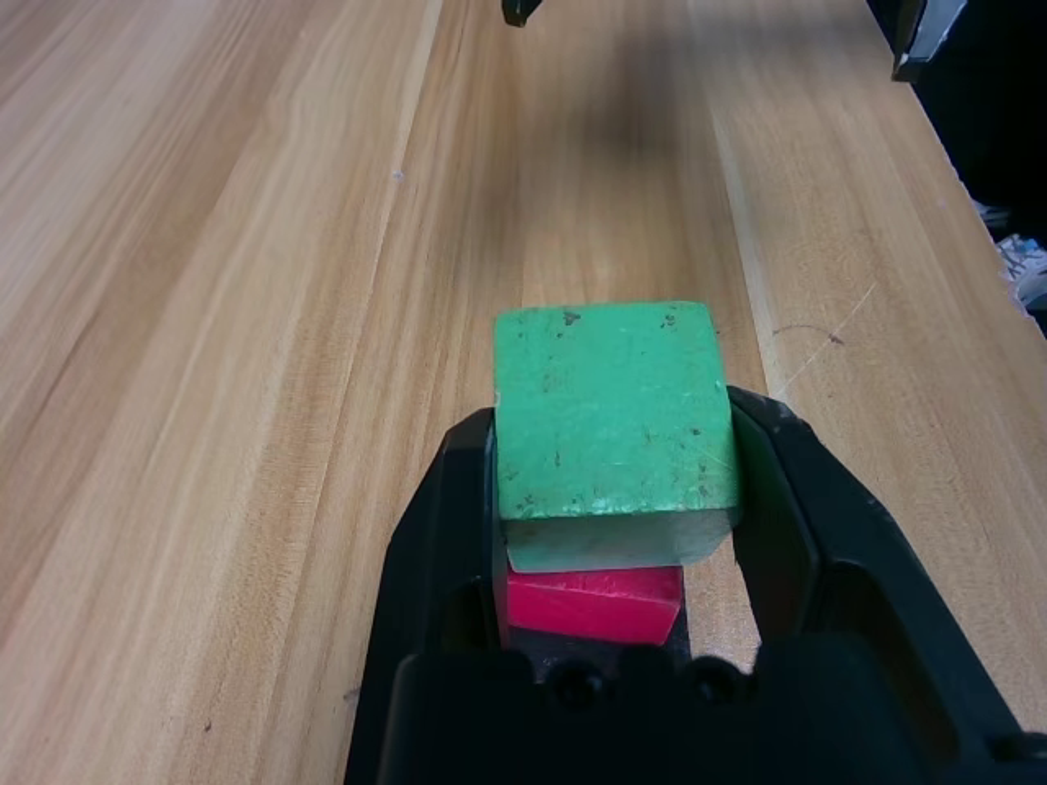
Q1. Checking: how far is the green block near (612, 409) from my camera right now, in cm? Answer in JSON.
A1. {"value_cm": 11.6}

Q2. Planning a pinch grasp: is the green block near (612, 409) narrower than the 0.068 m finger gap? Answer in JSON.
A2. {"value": true}

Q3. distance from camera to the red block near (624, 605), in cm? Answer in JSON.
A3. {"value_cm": 13.4}

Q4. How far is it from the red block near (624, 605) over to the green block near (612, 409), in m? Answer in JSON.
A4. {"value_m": 0.046}

